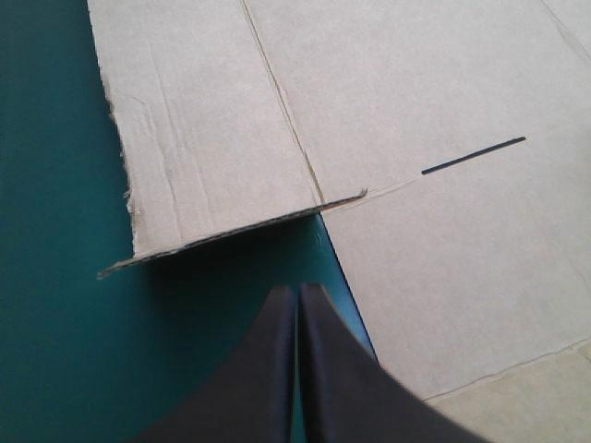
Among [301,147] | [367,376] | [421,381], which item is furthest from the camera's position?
[301,147]

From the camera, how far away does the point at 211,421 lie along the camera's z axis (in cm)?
6.3

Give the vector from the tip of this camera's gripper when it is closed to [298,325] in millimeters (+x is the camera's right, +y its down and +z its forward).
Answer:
(0, -4, -20)

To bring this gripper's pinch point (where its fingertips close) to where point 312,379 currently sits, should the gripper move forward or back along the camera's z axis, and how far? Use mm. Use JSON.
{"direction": "back", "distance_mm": 43}

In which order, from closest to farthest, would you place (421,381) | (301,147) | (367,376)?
(367,376), (421,381), (301,147)

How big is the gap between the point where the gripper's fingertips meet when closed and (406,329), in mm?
114

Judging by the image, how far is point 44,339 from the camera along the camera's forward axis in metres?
0.234

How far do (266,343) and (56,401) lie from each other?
186mm

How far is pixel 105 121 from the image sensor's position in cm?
28.6

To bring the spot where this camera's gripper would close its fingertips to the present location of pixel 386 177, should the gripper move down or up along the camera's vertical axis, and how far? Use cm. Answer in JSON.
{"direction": "up", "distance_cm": 4.3}

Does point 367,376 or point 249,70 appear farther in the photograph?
point 249,70

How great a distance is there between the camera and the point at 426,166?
250 mm

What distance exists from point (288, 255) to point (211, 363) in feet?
0.210

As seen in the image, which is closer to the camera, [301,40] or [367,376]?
[367,376]

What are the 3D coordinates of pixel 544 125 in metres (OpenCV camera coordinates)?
(0.139, -0.040, 0.253)

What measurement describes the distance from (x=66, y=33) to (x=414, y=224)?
0.268 metres

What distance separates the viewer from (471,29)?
0.285m

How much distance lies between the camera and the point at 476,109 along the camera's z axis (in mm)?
262

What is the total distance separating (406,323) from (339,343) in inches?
5.62

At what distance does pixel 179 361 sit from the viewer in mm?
222

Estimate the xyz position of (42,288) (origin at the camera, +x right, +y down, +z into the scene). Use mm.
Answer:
(-132, 48, 245)

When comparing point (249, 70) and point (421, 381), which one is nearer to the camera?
point (421, 381)

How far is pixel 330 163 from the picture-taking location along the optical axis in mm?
257

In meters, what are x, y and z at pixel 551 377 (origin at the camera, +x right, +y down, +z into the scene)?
(0.114, 0.078, 0.203)

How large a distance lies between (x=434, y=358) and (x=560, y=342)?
0.057 m

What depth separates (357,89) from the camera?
27.6 centimetres

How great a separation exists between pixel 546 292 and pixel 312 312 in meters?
0.166
